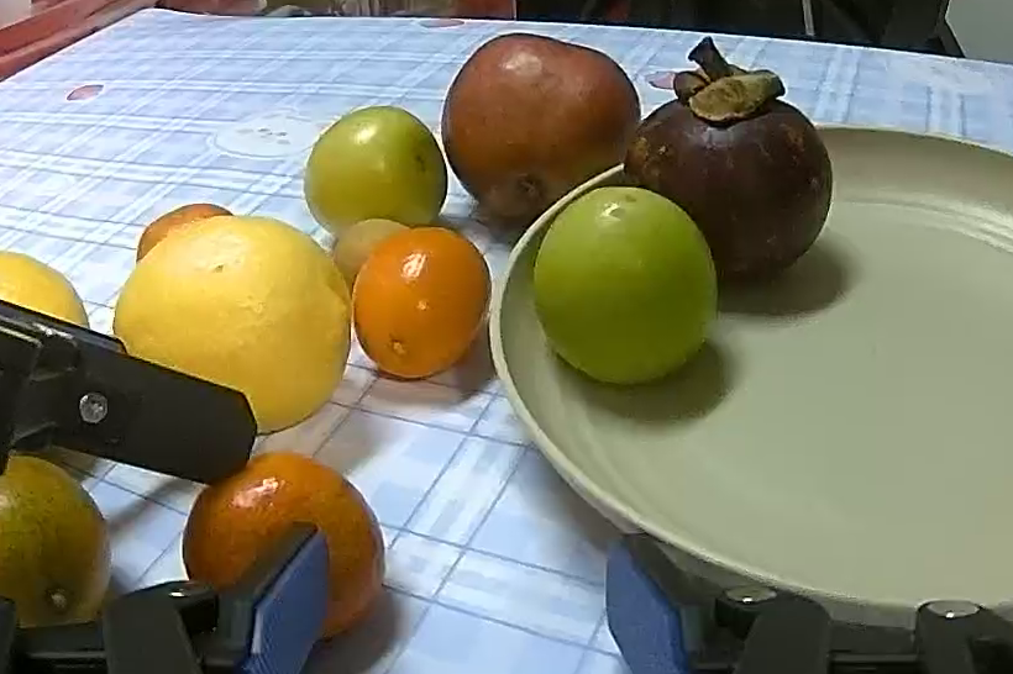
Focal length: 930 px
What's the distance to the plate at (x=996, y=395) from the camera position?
I'd estimate 0.213 meters.
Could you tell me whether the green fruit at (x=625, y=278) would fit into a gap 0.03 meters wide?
No.
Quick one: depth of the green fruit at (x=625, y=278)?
Roughly 0.217 meters from the viewpoint.
